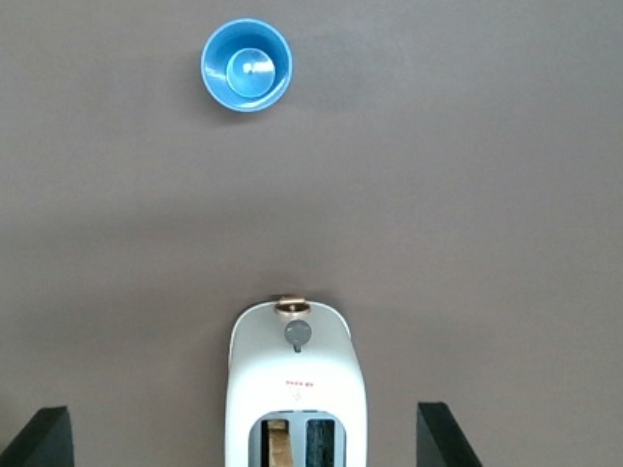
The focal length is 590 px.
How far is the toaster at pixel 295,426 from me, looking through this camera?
Somewhere near 536mm.
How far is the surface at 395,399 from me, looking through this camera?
Somewhere near 713mm.
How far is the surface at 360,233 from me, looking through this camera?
Somewhere near 665mm.
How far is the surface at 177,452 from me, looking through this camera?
Somewhere near 712mm.
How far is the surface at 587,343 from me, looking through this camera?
Somewhere near 711mm.
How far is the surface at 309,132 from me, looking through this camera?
Somewhere near 638mm.
